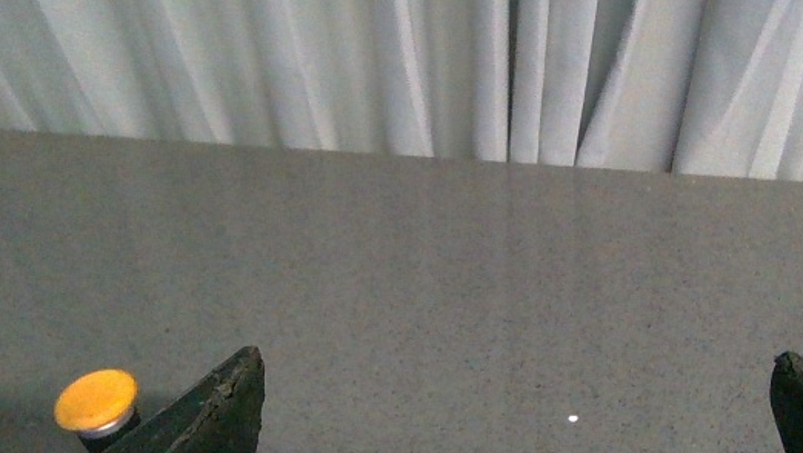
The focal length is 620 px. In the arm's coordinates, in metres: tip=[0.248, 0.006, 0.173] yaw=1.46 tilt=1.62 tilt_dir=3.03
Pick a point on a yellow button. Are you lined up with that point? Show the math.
Yellow button: at (100, 396)
Where the gripper would land if lowered vertically: below the image
Offset right in the image ≈ -0.203 m
Offset up in the image ≈ 0.161 m
Image right, in the arm's axes = (cos(yaw), sin(yaw)) = (cos(1.46), sin(1.46)) = (0.111, 0.994)
Image up, in the arm's axes = (-sin(yaw), cos(yaw)) = (-0.994, 0.111)
Move = offset right × image right + offset up × image up = -0.203 × (0.111, 0.994) + 0.161 × (-0.994, 0.111) = (-0.183, -0.184) m
Target = tip + move = (0.248, 0.006) + (-0.183, -0.184) = (0.065, -0.178) m
Distance to move = √((-0.183)² + (-0.184)²) = 0.260 m
Lined up (within 0.02 m)? 0.260 ≥ 0.02, so no
